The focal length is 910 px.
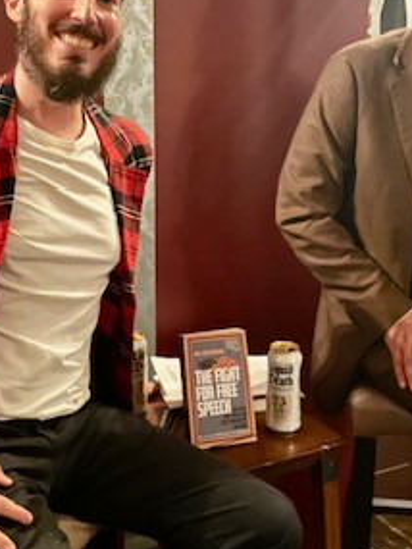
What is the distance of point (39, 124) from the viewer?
65.1 inches

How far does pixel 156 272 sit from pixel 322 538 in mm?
727

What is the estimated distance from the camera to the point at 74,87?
1626 millimetres

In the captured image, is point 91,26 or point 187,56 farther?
point 187,56

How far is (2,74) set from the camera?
1845mm

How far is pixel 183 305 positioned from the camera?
88.2 inches

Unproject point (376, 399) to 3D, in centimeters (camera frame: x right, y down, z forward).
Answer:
(36, 26, 193)

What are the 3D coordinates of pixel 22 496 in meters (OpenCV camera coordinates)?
(-0.30, 0.35, 1.46)

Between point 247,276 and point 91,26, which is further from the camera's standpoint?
point 247,276

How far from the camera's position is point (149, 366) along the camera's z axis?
6.72ft

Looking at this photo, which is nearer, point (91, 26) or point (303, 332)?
point (91, 26)

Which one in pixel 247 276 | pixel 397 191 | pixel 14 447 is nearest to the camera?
pixel 14 447

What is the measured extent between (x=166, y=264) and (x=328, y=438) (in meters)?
0.60

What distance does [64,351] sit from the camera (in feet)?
5.36

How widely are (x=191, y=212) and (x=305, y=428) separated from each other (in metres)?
0.60

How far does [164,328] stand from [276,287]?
1.06 feet

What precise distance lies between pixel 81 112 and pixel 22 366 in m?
0.51

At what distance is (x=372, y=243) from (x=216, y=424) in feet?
1.69

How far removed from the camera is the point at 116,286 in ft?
5.77

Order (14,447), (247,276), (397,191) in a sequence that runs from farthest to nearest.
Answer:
1. (247,276)
2. (397,191)
3. (14,447)

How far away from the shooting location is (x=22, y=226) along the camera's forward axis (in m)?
1.56

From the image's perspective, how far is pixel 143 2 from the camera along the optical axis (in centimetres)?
207

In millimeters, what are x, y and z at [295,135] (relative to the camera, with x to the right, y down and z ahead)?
(197, -305, 2007)
